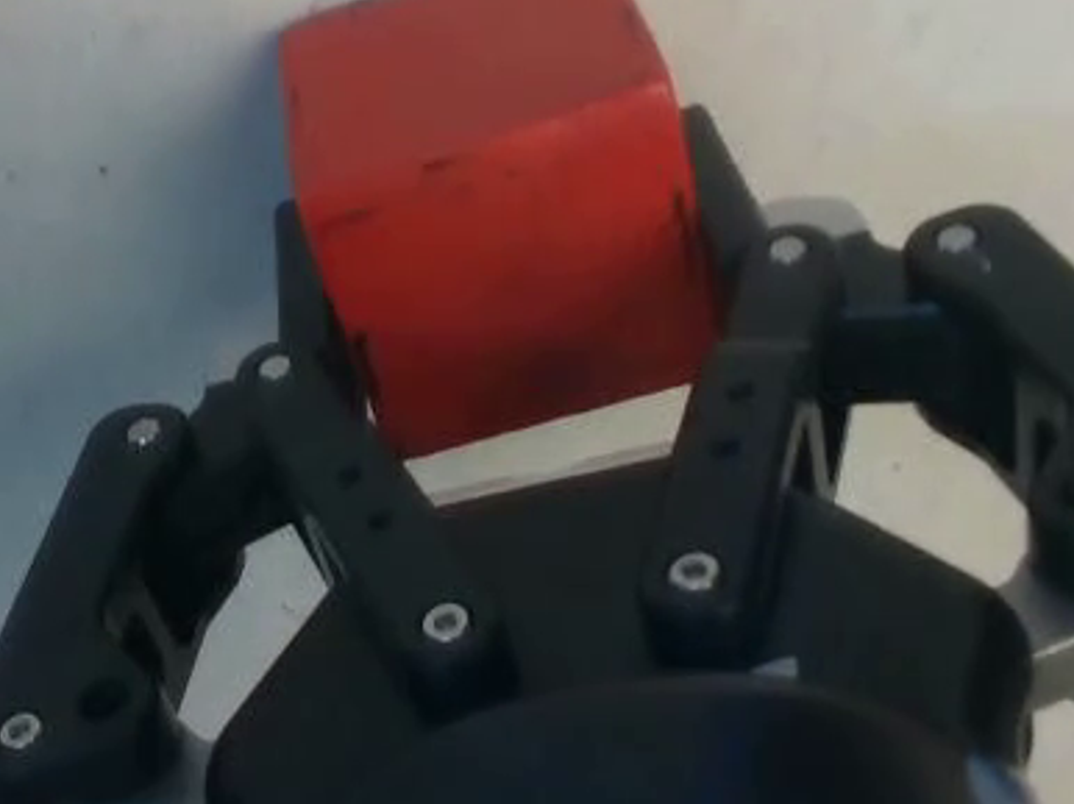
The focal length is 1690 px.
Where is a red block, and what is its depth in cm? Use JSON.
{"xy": [488, 165], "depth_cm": 20.9}
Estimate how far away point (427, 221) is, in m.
0.21
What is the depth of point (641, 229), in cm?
21.3
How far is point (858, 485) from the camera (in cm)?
32.9
